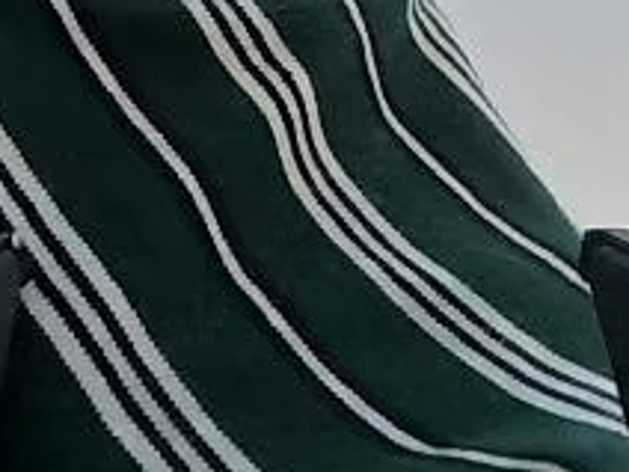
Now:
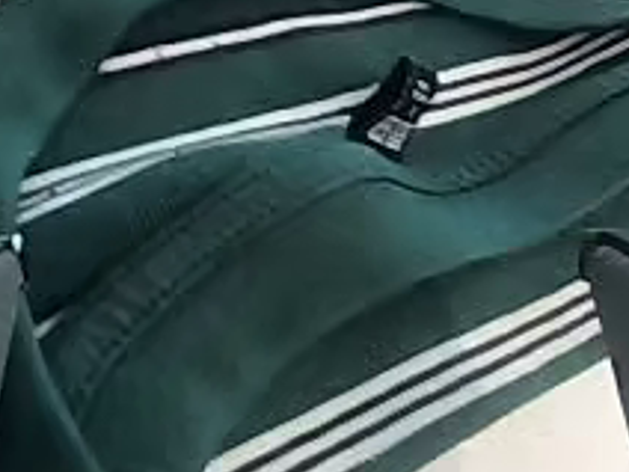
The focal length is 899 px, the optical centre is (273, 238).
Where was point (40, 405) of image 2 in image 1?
on the gripper
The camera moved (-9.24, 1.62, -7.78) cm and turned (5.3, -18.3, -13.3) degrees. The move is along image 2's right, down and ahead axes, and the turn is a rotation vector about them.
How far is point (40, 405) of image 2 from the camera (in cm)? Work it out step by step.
Match in image 1: it moves with the camera, so can't triangulate
Depth by eye ≈ 10.8 cm
